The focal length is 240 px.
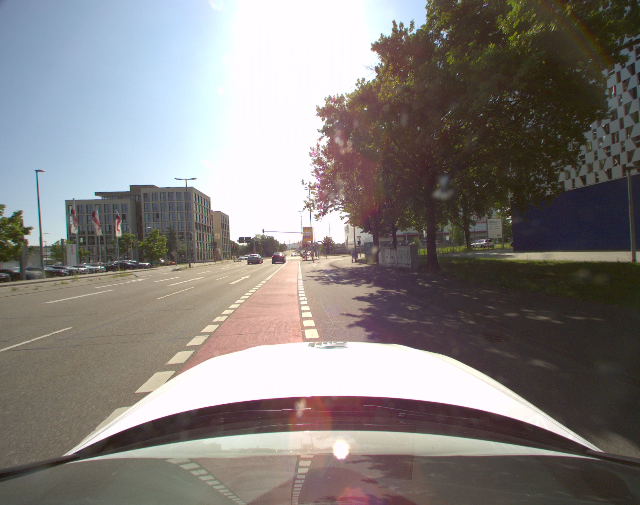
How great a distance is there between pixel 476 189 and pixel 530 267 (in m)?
5.36

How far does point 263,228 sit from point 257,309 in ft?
135

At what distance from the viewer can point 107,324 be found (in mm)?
5400

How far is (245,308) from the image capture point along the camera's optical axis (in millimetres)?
6540

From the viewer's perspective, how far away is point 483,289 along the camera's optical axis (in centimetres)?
796

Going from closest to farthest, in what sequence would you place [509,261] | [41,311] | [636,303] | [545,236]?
[636,303] < [41,311] < [509,261] < [545,236]

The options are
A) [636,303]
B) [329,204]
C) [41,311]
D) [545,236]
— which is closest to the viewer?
[636,303]

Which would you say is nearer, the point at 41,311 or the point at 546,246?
the point at 41,311

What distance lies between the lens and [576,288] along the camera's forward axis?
22.1ft

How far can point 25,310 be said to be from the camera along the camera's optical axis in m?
7.00

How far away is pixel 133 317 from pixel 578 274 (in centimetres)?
1407

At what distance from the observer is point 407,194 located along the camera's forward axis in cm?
1444

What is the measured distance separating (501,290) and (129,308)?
1128 cm

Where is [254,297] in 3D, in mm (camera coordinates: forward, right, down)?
(8255, -2412, 1570)

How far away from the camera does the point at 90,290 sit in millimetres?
11073

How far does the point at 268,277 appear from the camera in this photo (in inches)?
600

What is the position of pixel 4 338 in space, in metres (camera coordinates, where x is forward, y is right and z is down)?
(4.55, -6.09, 1.65)

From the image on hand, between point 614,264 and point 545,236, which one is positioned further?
point 545,236

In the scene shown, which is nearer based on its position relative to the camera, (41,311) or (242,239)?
(41,311)

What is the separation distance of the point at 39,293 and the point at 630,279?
70.2 ft

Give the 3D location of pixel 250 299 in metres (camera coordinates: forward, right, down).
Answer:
(7.97, -2.46, 1.58)

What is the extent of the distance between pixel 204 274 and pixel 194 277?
2.71 metres

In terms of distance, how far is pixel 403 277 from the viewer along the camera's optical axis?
12.1 m
